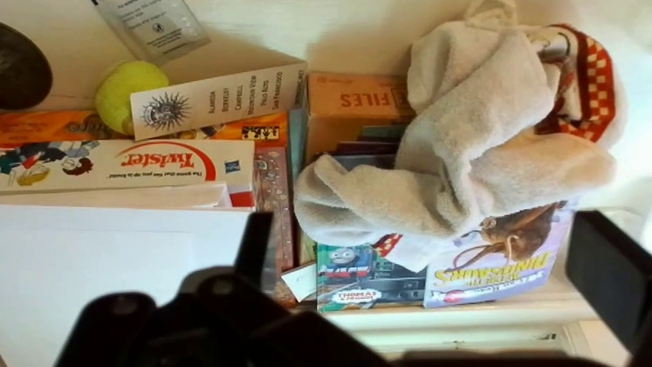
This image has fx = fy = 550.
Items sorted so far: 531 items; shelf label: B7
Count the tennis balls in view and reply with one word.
one
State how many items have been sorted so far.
531 items
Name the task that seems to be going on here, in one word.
tidying
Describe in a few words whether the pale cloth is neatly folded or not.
crumpled, not folded
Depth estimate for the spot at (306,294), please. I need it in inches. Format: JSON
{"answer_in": 25.6}
